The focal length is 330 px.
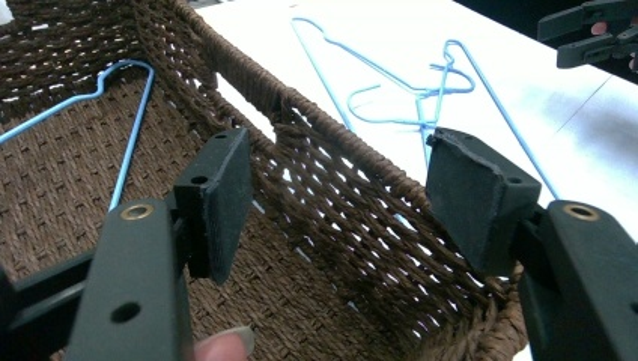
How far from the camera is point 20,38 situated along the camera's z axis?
266mm

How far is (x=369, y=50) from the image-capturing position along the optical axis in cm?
44.2

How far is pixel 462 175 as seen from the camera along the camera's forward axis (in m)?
0.095

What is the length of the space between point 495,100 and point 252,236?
13.52 inches

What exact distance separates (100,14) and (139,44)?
0.135 ft

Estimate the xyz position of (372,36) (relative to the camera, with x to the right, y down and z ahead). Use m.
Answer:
(0.076, -0.207, 0.467)

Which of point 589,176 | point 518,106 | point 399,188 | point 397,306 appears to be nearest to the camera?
point 399,188

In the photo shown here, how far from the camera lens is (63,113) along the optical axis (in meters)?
0.293

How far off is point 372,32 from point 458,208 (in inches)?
17.41

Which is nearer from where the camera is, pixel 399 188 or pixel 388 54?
pixel 399 188

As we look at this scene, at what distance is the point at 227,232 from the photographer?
3.46 inches

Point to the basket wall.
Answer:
(227, 68)

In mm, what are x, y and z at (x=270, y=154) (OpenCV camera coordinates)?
(-33, -18, 217)

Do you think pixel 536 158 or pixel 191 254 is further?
pixel 536 158

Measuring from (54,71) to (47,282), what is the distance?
32.1cm

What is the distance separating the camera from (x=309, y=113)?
0.171 m

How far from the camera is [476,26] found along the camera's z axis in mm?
538

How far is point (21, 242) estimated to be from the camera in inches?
8.52
